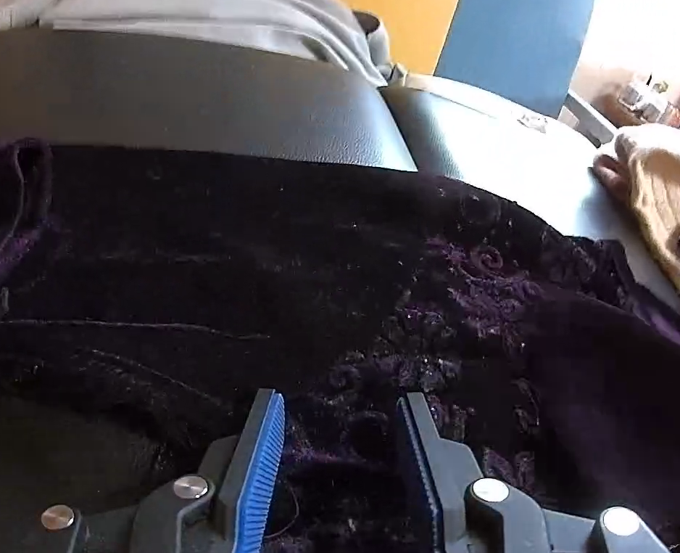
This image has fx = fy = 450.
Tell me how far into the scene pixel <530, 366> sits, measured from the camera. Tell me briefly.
That's 17.5 centimetres.

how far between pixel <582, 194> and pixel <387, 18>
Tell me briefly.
Around 63.5 centimetres.

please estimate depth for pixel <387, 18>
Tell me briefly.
Around 81.6 centimetres.

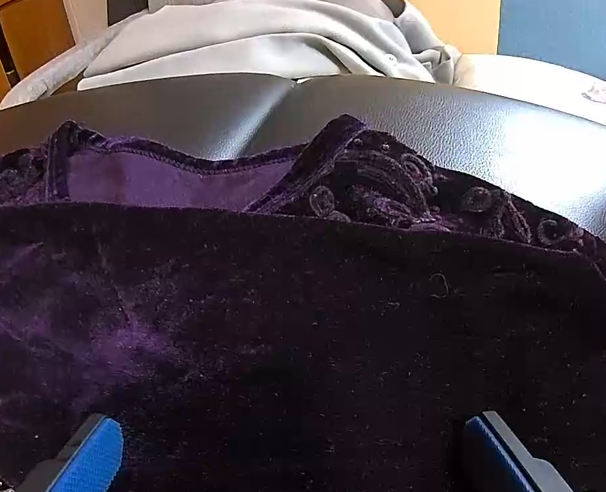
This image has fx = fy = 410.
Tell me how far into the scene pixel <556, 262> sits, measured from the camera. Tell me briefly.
That's 13.3 centimetres.

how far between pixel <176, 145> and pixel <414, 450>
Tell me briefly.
Around 22.6 centimetres.

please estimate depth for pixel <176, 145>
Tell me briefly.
Around 25.4 centimetres.

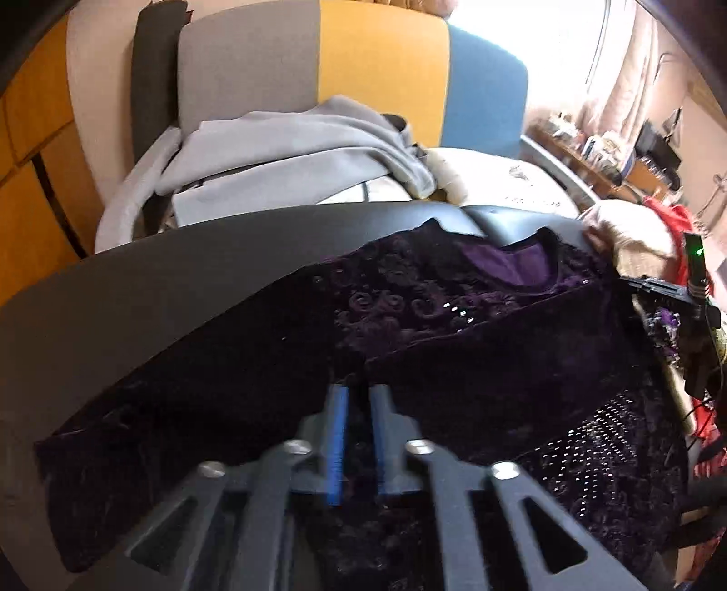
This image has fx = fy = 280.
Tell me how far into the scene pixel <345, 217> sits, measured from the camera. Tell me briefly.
That's 29.4 centimetres.

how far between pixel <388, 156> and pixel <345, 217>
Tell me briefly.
Around 33.6 centimetres.

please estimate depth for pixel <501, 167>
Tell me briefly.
Around 63.8 centimetres.

